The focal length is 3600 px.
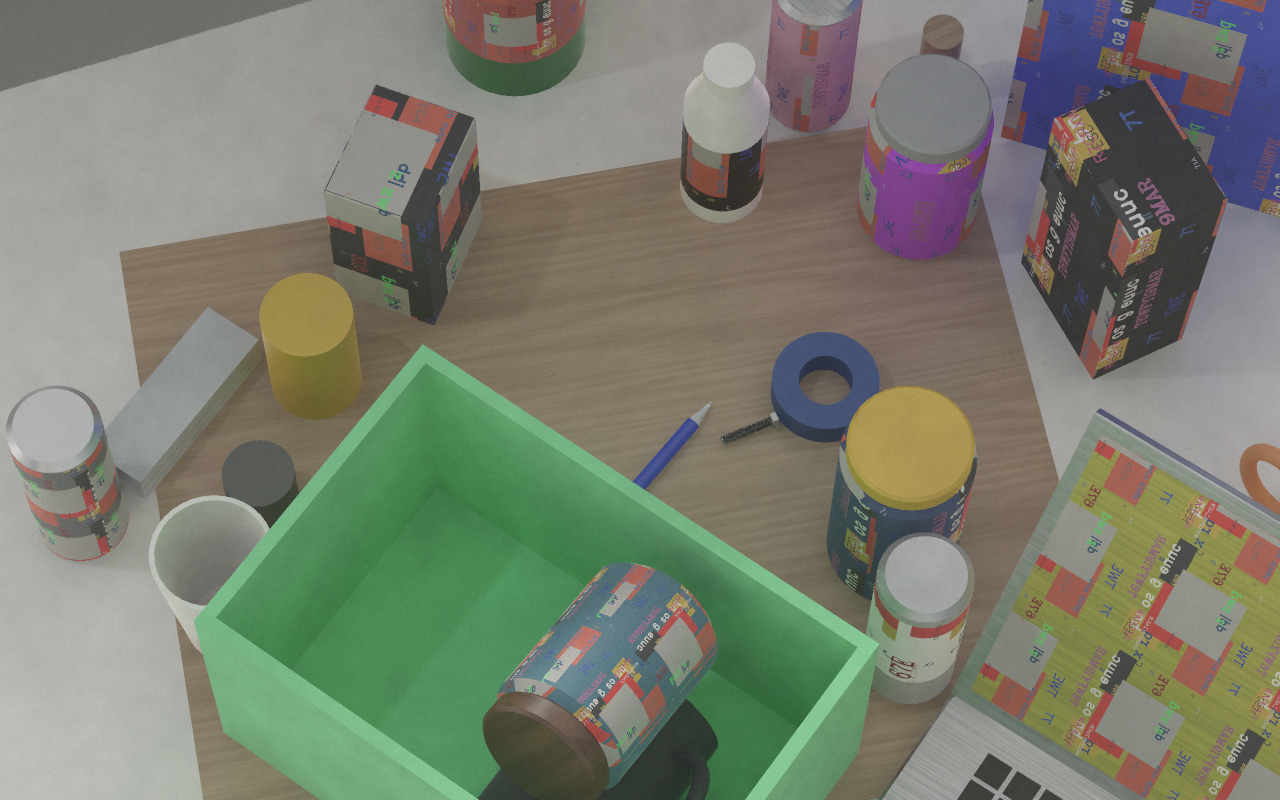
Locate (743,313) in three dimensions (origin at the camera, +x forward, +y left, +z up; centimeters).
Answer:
(216.2, -6.2, 5.2)

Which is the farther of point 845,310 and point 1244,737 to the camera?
point 845,310

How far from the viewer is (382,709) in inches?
80.66

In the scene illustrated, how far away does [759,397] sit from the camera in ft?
7.017

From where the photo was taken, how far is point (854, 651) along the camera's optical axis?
1.897m

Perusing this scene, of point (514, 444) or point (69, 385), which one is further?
point (69, 385)

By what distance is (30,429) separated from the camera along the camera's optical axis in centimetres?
197.8

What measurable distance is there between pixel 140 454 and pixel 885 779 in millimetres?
470

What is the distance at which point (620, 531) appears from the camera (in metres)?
1.975

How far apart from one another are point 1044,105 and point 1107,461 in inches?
12.13

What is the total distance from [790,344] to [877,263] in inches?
3.41

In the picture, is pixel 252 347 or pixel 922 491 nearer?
pixel 922 491

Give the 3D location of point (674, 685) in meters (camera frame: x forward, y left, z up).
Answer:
(1.894, -0.018, -0.150)

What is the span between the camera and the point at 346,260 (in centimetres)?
212.1

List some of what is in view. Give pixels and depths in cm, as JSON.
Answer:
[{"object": "box", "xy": [404, 203], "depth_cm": 204.8}, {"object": "bolt", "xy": [752, 428], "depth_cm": 212.2}]

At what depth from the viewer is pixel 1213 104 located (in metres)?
2.107

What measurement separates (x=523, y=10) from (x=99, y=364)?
329 millimetres

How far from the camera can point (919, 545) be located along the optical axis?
1.953 meters
